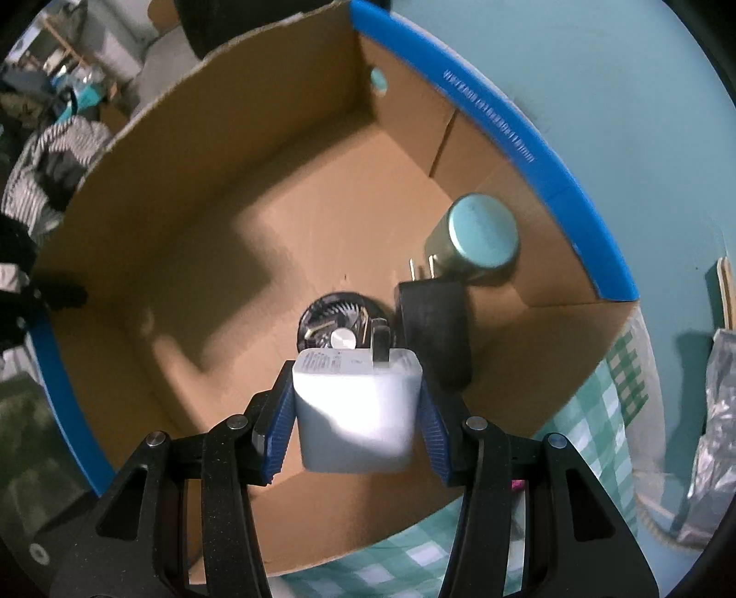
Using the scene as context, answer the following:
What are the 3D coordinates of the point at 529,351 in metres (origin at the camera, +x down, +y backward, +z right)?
(0.029, -0.135, 0.096)

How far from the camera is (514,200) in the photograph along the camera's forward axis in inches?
5.06

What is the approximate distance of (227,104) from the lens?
0.129 metres

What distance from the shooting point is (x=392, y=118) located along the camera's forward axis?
6.95 inches

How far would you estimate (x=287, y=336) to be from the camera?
195mm

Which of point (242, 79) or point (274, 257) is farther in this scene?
point (274, 257)

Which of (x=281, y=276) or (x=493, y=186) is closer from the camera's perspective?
(x=493, y=186)

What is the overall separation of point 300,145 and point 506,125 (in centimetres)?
16.3

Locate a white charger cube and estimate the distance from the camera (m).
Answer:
(359,414), 0.100 m

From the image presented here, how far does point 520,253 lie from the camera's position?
15.5 centimetres

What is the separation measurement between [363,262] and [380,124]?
0.116m

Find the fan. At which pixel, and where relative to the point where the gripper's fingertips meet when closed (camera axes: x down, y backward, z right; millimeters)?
(336, 322), offset (-22, -36, -13)

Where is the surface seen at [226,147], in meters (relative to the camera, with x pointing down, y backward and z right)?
(-0.104, -0.161, -0.090)

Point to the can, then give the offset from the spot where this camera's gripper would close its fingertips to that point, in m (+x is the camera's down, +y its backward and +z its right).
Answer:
(479,237), offset (-0.067, -0.002, 0.060)

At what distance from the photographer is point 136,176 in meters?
0.123

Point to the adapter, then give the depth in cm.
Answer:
(435,331), 15.0 cm

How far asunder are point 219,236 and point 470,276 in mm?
183

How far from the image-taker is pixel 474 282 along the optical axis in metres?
0.193

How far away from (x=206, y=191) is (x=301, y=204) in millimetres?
76

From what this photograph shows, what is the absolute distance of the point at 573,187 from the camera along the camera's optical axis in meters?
0.086

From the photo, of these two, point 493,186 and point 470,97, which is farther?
point 493,186

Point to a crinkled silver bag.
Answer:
(709, 460)
